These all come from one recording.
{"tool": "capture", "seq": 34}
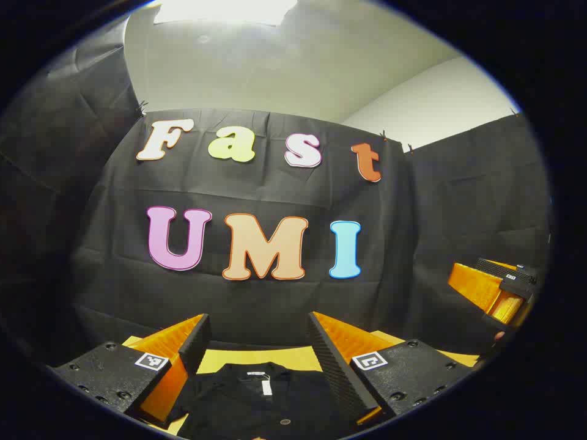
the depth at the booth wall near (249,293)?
0.679 meters
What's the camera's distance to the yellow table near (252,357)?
0.503 meters
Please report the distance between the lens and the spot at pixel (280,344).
0.676 meters
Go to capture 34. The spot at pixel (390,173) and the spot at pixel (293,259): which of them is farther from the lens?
the spot at pixel (390,173)
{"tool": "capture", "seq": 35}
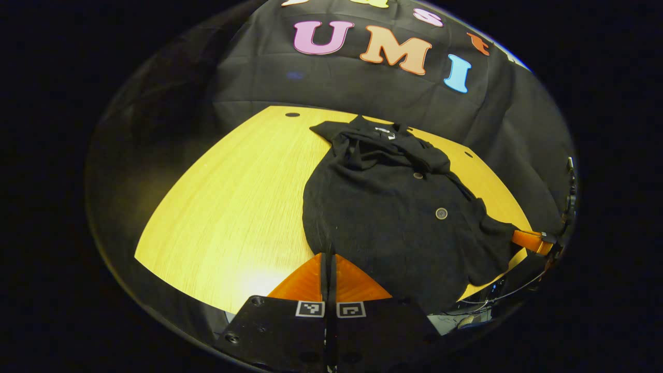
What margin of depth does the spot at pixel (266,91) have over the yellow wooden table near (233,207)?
0.471 meters
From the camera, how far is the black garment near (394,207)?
0.228 meters
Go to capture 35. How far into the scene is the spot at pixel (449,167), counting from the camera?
0.312 meters
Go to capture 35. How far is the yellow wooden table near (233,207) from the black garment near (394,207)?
0.229 meters
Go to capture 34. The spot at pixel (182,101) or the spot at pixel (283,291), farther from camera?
the spot at pixel (182,101)
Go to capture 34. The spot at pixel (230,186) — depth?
0.773 meters
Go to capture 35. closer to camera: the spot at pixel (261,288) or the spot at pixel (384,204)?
the spot at pixel (261,288)
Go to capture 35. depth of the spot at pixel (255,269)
0.139 meters
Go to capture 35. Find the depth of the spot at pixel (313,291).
0.086 meters
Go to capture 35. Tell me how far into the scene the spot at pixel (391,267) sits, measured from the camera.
0.154 meters
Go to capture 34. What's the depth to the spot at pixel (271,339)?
0.669 meters
